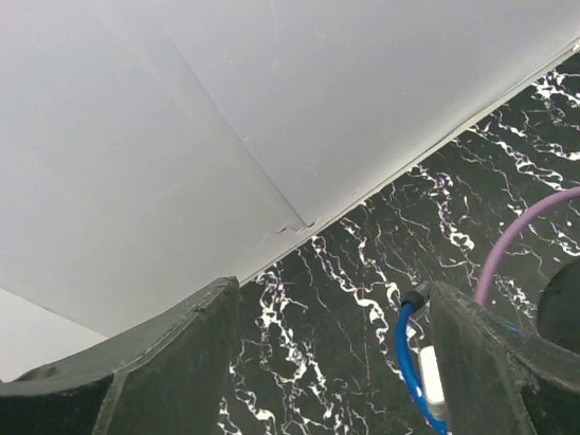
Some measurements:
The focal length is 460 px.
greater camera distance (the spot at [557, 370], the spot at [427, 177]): The spot at [427, 177].
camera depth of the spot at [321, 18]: 0.60 m.
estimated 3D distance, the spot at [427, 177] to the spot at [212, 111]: 0.37 m.
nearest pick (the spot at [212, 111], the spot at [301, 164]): The spot at [212, 111].
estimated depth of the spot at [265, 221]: 0.79 m.
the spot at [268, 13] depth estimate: 0.57 m.
